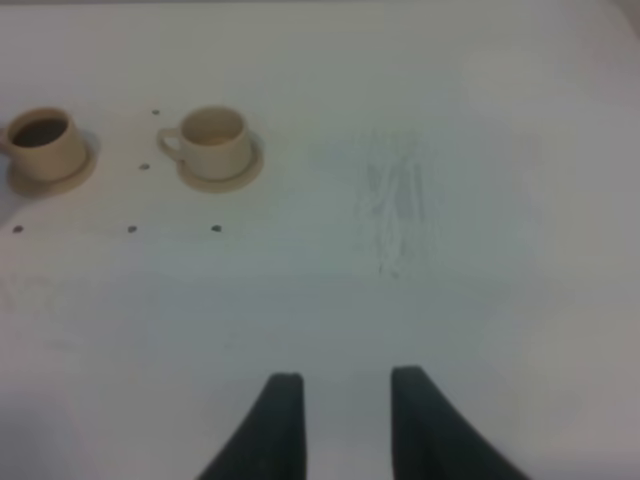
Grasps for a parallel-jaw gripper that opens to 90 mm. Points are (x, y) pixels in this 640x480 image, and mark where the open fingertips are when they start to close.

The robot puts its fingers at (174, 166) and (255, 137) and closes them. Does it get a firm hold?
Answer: Yes

